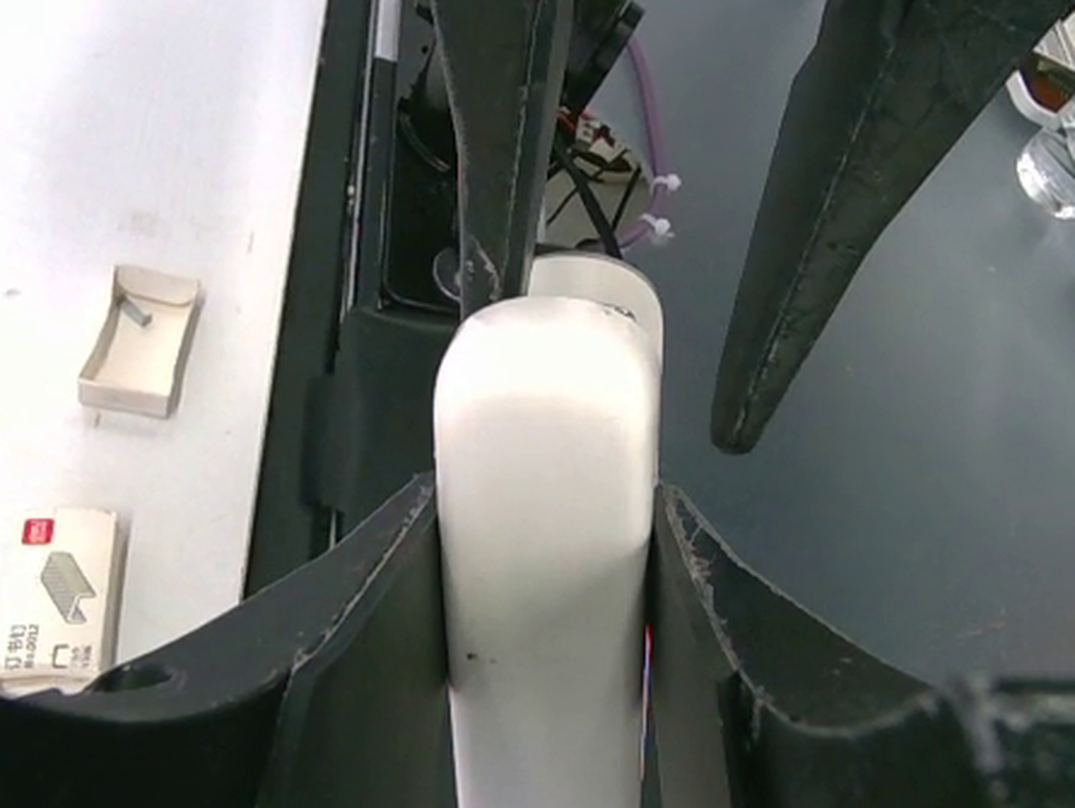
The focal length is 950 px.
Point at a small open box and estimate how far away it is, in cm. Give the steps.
Position in the image: (141, 336)
Edges: (100, 334), (186, 356)
Apparent size = sqrt((186 - 100)^2 + (356 - 334)^2) = 89 px
Actual size ≈ 3.1 cm
Depth = focal length * actual size / apparent size = 950 * 3.1 / 89 = 33.1 cm
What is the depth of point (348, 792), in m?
0.083
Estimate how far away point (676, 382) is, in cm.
45.0
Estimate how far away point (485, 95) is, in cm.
11.2
